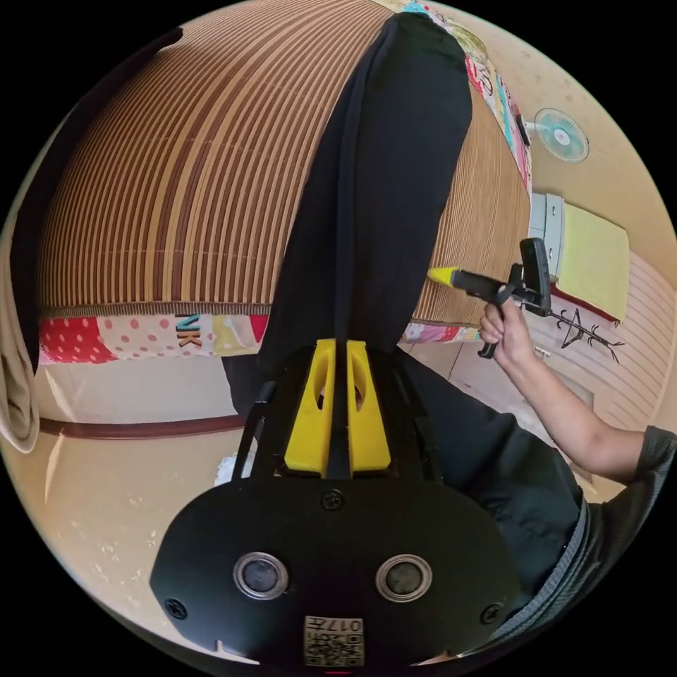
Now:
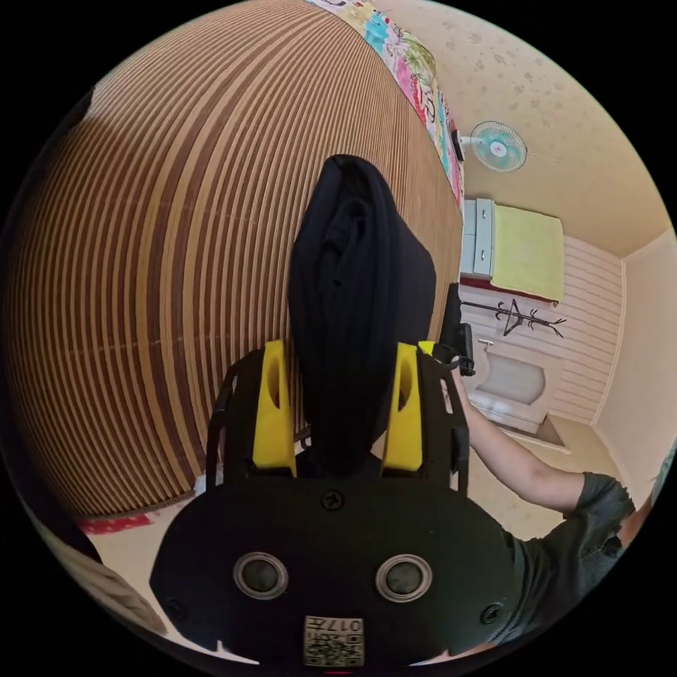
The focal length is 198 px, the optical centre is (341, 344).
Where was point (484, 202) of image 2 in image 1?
[553, 199]
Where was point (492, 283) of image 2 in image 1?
[557, 286]
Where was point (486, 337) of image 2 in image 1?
[543, 347]
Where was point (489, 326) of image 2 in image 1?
[548, 336]
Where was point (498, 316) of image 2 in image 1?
[560, 325]
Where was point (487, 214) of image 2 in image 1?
[557, 211]
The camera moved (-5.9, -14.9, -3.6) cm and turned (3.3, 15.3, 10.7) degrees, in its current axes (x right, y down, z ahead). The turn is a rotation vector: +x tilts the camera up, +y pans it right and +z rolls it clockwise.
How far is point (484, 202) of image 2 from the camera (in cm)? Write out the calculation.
In image 1: (553, 199)
Lens distortion: too large to triangulate
Depth by eye ≈ 138.1 cm
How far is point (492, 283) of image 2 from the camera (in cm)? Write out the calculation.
In image 1: (557, 286)
Lens distortion: too large to triangulate
Depth by eye ≈ 159.5 cm
